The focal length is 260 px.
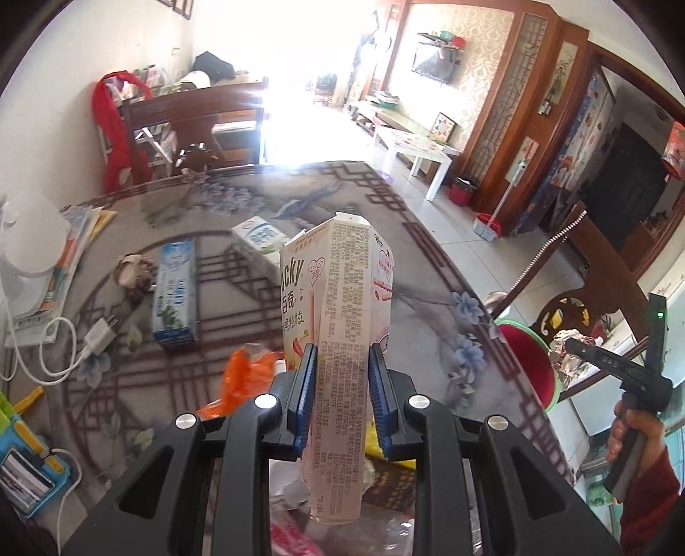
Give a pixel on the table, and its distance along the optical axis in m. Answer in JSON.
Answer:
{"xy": [428, 274], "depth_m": 0.428}

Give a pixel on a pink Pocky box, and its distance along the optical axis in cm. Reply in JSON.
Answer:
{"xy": [338, 342], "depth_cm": 11.4}

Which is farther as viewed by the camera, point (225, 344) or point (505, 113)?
point (505, 113)

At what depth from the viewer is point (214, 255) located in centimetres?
36.7

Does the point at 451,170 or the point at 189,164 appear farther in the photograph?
the point at 451,170

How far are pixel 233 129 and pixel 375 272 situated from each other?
6.682ft

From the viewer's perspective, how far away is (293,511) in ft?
0.600

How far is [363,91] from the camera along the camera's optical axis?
3.462 m

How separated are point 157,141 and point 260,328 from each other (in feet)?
3.058

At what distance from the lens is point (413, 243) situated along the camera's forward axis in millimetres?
472

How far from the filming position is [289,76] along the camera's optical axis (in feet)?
12.019

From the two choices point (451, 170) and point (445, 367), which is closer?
point (445, 367)

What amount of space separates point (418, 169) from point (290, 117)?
1.978 m

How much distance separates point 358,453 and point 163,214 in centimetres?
51.2

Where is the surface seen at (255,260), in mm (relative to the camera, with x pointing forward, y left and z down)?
(353, 121, -39)

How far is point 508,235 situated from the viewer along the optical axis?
212.1 cm

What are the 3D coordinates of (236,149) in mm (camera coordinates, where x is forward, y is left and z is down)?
(1681, 802, -1053)

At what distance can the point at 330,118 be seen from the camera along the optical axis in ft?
10.920

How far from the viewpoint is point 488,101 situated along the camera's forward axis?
5.585 ft
